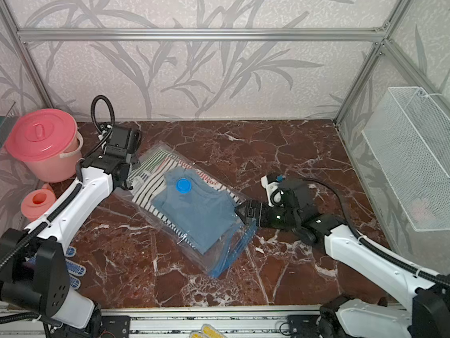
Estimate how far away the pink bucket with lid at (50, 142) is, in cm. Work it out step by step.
Edges: (27, 162), (74, 121)
Actual size ≈ 18.8 cm
Size in the image = sqrt((74 - 27)^2 + (162 - 121)^2) = 62 px
Focal length ≈ 300 px
Depth = focal length * actual size / size in the image = 300 * 18.8 / 62 = 91.0 cm
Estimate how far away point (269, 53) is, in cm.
104.4
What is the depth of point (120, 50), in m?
1.027
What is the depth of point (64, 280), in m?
0.468
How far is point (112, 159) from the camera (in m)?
0.621
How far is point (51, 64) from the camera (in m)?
1.065
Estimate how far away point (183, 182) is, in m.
0.974
